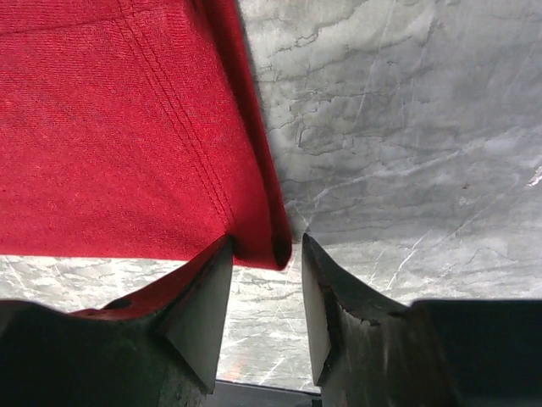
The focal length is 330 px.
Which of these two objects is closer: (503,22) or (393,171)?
(503,22)

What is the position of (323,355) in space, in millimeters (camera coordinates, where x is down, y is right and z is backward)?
(35, 10, -75)

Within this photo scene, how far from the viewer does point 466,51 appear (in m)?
0.085

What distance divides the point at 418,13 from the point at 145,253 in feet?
0.525

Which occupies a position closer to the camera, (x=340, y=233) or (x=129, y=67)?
(x=129, y=67)

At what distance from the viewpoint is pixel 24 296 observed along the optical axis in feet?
0.856

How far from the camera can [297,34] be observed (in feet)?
0.291

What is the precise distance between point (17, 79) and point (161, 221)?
75 mm

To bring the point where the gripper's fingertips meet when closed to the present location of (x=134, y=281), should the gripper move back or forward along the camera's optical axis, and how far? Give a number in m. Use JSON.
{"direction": "forward", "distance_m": 0.060}

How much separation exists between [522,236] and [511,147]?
0.151 feet

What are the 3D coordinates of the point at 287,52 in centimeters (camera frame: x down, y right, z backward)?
(-4.2, 0.3, -9.3)

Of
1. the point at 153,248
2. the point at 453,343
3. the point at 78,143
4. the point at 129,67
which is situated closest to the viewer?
the point at 453,343

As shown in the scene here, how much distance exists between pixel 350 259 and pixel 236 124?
8.6cm

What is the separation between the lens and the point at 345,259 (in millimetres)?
158

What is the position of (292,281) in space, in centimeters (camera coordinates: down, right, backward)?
(4.2, 0.8, -17.9)

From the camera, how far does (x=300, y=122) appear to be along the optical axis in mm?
108

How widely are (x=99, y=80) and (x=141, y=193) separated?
5.1 centimetres

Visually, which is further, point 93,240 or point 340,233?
point 93,240

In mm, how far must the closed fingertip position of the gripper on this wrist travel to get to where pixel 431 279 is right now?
81

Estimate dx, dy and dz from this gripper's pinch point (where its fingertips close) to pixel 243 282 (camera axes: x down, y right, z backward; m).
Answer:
(0.027, -0.014, -0.039)

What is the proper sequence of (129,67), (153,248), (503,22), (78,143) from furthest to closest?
(153,248) → (78,143) → (129,67) → (503,22)

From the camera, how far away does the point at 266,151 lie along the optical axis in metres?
0.116

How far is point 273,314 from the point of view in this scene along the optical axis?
0.212 meters

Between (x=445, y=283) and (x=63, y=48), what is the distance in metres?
0.179

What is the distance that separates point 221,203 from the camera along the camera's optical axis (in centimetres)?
13.8

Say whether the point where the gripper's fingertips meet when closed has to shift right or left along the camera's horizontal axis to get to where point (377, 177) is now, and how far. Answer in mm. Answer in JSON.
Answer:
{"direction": "right", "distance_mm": 41}

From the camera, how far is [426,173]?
0.115m
